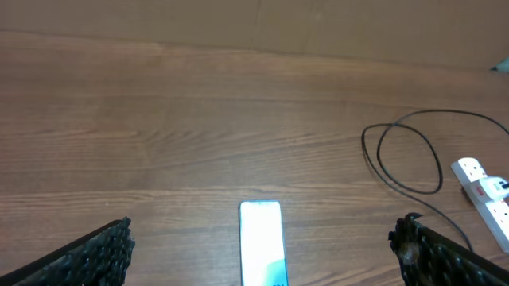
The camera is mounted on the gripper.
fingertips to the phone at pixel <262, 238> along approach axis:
25.9 cm
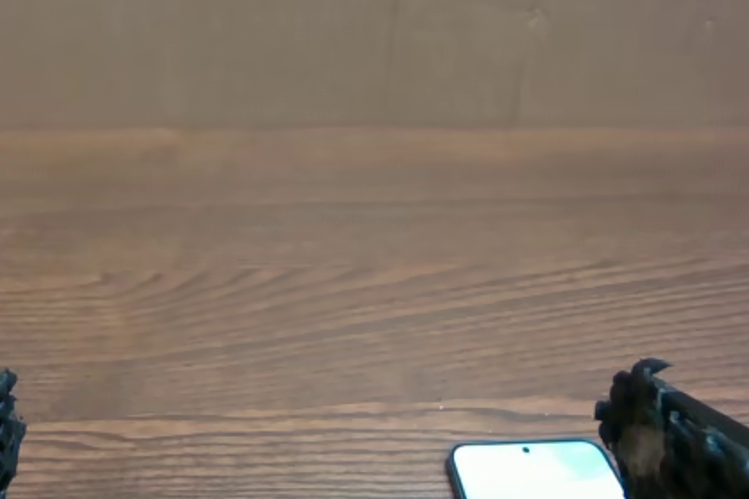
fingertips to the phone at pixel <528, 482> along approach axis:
10.8 cm
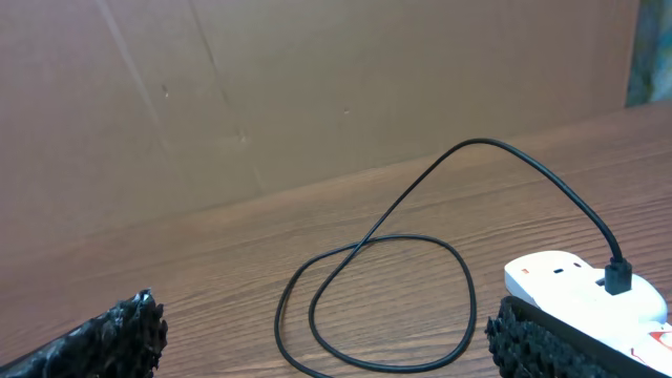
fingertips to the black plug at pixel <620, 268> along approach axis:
10.0 cm
